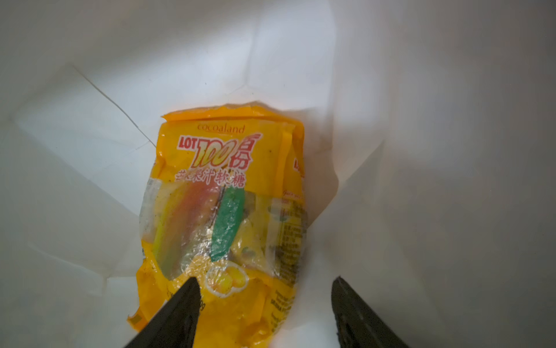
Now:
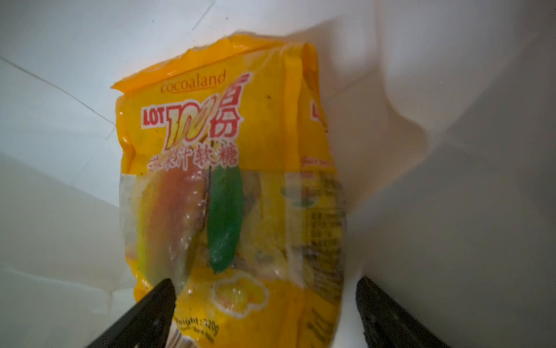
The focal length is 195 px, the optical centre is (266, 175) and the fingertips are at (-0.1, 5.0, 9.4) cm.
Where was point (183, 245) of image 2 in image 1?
[193, 236]
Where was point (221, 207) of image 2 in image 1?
[226, 213]
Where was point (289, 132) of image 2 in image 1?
[278, 174]
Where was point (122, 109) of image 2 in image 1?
[165, 132]
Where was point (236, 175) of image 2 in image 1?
[241, 194]
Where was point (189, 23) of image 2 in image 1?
[228, 90]
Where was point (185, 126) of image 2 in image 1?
[210, 154]
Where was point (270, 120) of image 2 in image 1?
[269, 165]
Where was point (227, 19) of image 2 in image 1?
[252, 94]
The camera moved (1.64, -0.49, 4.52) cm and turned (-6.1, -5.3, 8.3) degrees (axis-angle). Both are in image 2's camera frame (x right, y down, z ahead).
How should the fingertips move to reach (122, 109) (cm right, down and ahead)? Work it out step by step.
Match in image 1: (165, 132)
Lens distortion: small
Corrected for the turn = (165, 132) rotated by (6.1, 5.3, -8.3) degrees = (178, 126)
Parallax in x = 178 - 122 = 56 px
Pixels from centre = 178 - 266 = -88 px
Depth = (focal length * move right - pixels from centre * move ahead) / parallax = (195 * 1.64 - (-88) * 4.52) / 56 = (319.8 - (-397.76)) / 56 = 717.56 / 56 = 12.8 cm
Right of the camera: about -9.4 cm
Down from the camera: about -4.1 cm
From the fingertips = (right, down, depth) - fingertips = (-9.4, -4.1, 12.8) - (-0.1, 5.0, 9.4) = (-9.3, -9.1, 3.4) cm
Is that point where the fingertips would close? no
